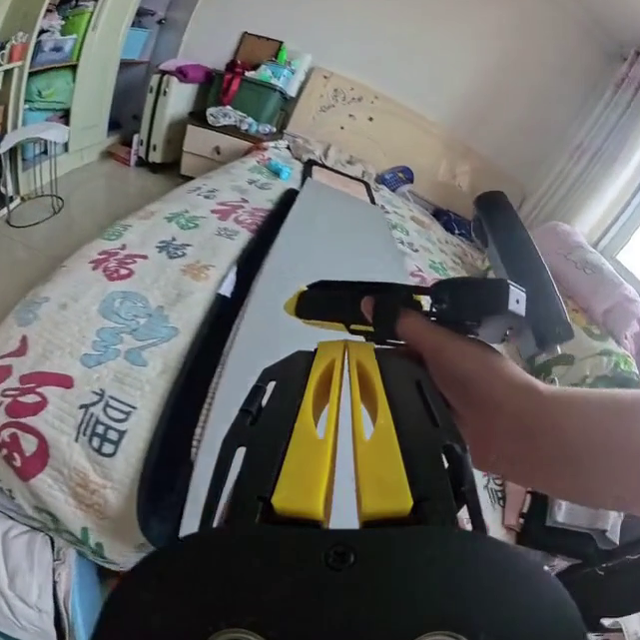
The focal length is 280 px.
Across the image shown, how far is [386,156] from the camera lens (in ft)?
8.25

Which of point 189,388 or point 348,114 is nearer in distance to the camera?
point 189,388

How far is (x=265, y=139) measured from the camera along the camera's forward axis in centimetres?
198.9

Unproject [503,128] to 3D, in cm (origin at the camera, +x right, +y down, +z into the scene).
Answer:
(186.2, -206.7, 214.9)

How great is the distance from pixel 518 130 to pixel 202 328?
346.1 cm

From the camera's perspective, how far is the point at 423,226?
2.02 metres

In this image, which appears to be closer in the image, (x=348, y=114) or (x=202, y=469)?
(x=202, y=469)

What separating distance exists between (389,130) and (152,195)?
7.381 ft

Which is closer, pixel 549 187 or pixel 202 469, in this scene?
pixel 202 469

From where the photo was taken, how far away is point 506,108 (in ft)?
6.56

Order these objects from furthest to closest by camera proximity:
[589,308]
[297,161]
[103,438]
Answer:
[297,161] → [589,308] → [103,438]

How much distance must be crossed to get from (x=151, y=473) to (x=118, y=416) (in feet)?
0.40

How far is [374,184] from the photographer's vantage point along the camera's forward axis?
2306 millimetres

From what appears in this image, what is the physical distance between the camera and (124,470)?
0.34 m

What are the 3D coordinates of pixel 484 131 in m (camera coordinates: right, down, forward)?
(1.653, -2.008, 2.223)

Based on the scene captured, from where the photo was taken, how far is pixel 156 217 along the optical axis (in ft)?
2.83

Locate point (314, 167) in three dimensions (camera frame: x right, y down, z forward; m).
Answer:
(-0.064, -1.188, 2.013)

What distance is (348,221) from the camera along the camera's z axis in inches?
55.98

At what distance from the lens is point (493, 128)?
2.18 m

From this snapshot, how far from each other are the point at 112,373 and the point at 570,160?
3425 mm

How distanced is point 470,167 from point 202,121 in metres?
2.63

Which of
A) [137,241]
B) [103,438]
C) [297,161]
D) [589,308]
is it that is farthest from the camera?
[297,161]

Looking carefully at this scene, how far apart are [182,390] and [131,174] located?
2730 millimetres
